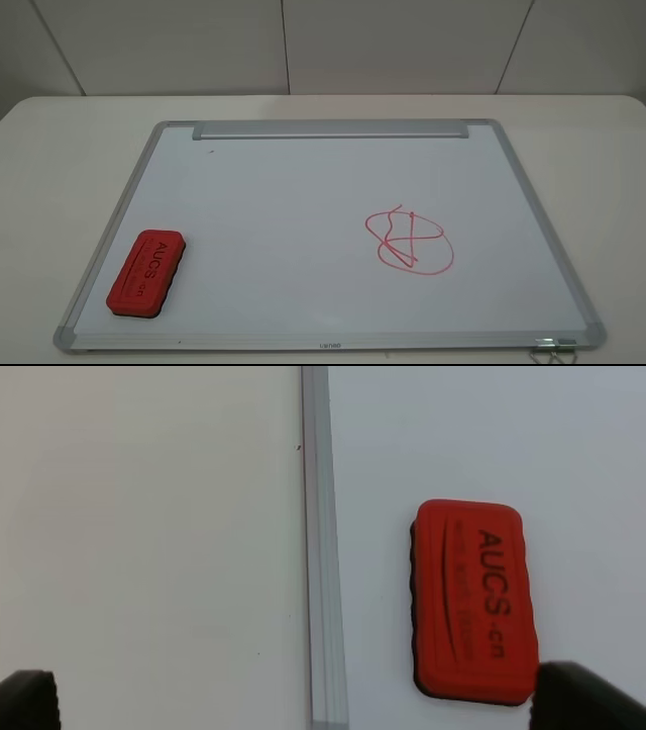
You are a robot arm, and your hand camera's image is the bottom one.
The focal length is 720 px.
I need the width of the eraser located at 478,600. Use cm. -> 6.0 cm
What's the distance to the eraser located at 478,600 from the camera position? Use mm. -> 373 mm
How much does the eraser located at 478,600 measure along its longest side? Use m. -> 0.110 m
